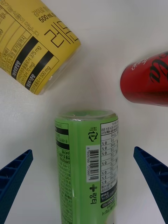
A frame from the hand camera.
Q1. quick q: the green bottle at (87,164) under 170 mm from the cam?
A: No B: Yes
A1. B

Q2. What distance separates point (116,123) from the camera?
A: 76 mm B: 47 mm C: 201 mm D: 124 mm
A2. D

Q3. What depth does the camera see point (74,201) at?
A: 123 mm B: 61 mm C: 86 mm
A3. A

Q4. Measure the straight-line distance from the green bottle at (87,164) to point (40,182).
A: 56 mm B: 95 mm
A4. B

Q5. What depth does the camera see point (67,2) at?
A: 78 mm B: 151 mm C: 291 mm D: 560 mm
A5. B

Q6. I'm checking: point (110,56) further than 300 mm from the camera?
A: No B: Yes
A6. A

